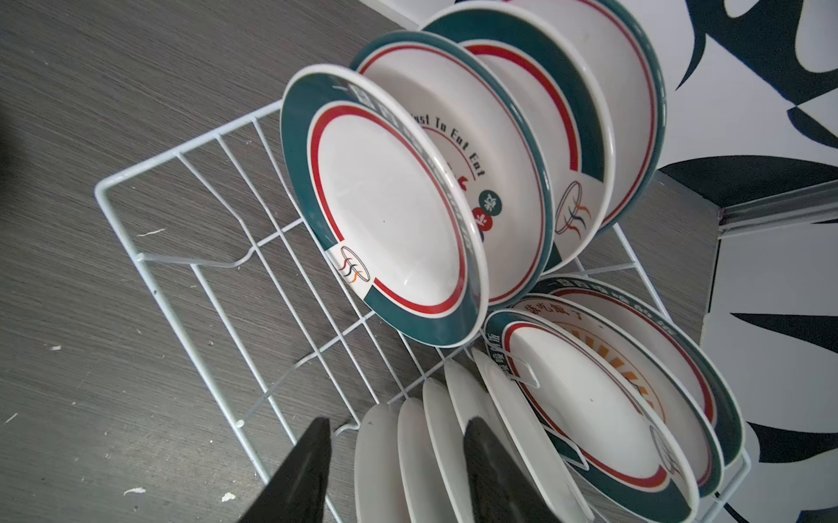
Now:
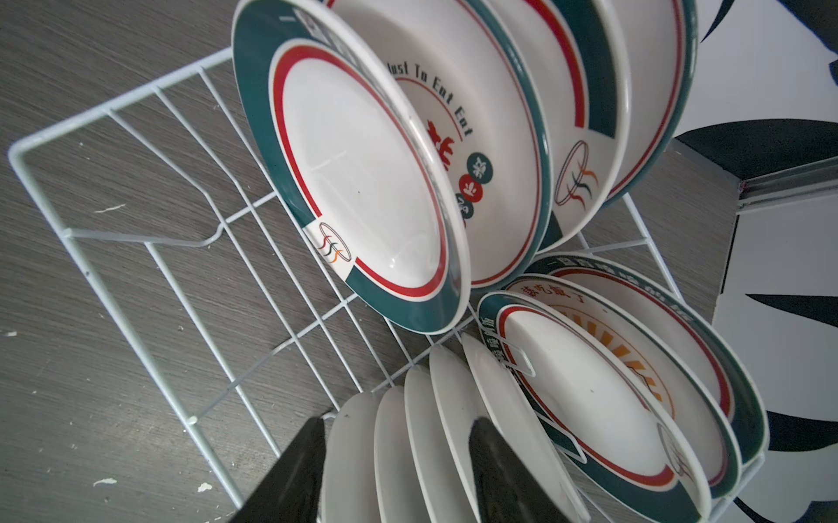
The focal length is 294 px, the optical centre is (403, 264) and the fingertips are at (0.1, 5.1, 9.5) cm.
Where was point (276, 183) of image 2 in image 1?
[303, 210]
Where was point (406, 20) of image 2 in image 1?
[427, 82]
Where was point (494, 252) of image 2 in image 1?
[503, 273]
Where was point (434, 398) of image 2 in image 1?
[452, 407]
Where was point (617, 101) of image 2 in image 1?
[604, 150]
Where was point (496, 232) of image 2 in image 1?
[505, 256]
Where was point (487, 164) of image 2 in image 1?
[497, 200]
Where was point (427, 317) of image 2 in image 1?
[450, 331]
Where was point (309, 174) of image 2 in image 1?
[334, 202]
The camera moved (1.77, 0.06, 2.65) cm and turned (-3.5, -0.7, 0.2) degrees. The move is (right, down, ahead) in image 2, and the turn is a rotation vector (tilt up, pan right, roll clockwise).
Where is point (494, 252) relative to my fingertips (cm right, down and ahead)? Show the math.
In image 1: (503, 273)
Lens distortion: small
Corrected for the turn = (503, 273) rotated by (3.5, 0.7, -0.2) degrees = (507, 255)
Shift in x = 507 - 494 = 13 px
Pixels from centre = 507 - 403 = 104 px
Depth = (focal length × move right - pixels from centre × move ahead) / shift = (294 × 1.77 - 104 × 2.65) / 13 = (520.38 - 275.6) / 13 = 244.78 / 13 = 18.8 cm
Right of the camera = (x - centre x) × depth / focal length = (494 - 403) × 18.8 / 294 = 5.8 cm
Down from the camera = (y - centre y) × depth / focal length = (252 - 264) × 18.8 / 294 = -0.8 cm
From the fingertips = (right, down, depth) - fingertips = (5.8, -0.8, 18.8) - (0.1, 5.1, 9.5) = (5.7, -5.9, 9.3) cm
If I closed now, would that point be between the fingertips? no
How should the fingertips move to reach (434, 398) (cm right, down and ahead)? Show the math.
In image 1: (452, 407)
Lens distortion: small
Corrected for the turn = (452, 407) rotated by (3.5, 0.7, -0.2) degrees = (455, 386)
Shift in x = 455 - 434 = 21 px
Pixels from centre = 455 - 403 = 52 px
Depth = (focal length × move right - pixels from centre × move ahead) / shift = (294 × 1.77 - 52 × 2.65) / 21 = (520.38 - 137.8) / 21 = 382.58 / 21 = 18.2 cm
Right of the camera ≈ 1.9 cm
Down from the camera ≈ 7.8 cm
From the fingertips = (right, down, depth) - fingertips = (1.9, 7.8, 18.2) - (0.1, 5.1, 9.5) = (1.8, 2.7, 8.7) cm
If I closed now, would that point be between the fingertips? no
